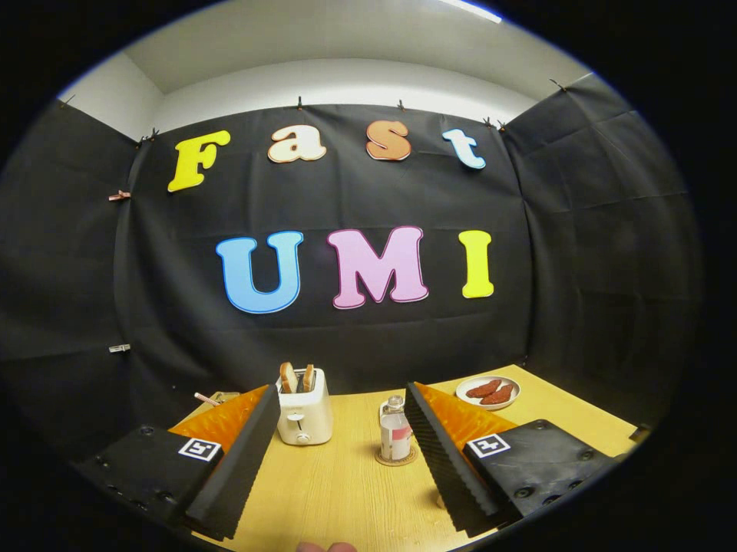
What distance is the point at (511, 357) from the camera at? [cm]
roughly 100.8 cm
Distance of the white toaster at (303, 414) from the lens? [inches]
roughly 17.4 in
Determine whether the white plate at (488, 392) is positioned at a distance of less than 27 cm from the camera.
no
